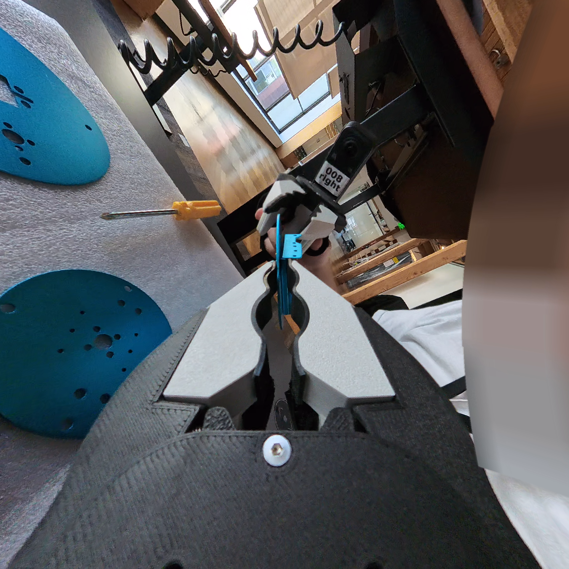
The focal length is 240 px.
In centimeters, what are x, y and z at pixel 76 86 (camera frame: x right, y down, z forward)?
(-16.2, -15.5, 18.6)

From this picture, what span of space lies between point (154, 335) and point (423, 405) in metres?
0.138

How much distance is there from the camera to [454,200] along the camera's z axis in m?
0.709

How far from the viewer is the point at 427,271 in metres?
3.262

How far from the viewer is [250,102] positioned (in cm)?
471.3

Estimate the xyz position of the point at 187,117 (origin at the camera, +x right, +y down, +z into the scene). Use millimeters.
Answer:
(-941, -1615, 2308)

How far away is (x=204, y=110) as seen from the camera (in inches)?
111.77

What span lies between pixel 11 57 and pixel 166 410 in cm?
23.6

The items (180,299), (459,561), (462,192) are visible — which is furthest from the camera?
(462,192)

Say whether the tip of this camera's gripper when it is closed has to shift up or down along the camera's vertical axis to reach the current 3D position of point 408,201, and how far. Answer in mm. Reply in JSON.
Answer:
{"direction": "up", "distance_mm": 384}

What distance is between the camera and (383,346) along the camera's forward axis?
0.079 m

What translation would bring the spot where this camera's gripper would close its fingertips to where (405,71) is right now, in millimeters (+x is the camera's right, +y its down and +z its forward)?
(312, -533, 461)

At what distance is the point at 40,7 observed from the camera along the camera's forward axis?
0.647 feet

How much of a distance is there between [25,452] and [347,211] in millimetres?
1628

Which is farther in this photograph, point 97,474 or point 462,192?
point 462,192

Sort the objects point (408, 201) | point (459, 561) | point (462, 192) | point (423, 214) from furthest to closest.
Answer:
point (408, 201) > point (423, 214) > point (462, 192) > point (459, 561)

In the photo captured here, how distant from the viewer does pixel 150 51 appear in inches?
15.65

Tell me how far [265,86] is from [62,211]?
6.290m

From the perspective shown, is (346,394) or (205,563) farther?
(346,394)

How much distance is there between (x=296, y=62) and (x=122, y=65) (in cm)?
576.6

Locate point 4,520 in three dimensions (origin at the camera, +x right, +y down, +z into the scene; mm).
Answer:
(-84, 71, 72)

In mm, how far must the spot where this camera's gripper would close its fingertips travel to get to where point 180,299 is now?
83

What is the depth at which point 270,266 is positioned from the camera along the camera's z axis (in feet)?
0.416

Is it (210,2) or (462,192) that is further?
(210,2)

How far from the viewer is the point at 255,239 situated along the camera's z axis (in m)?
2.436

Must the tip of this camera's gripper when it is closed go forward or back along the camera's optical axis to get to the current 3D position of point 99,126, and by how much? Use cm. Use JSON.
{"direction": "forward", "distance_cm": 3.5}

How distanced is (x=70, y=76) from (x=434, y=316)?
473 mm
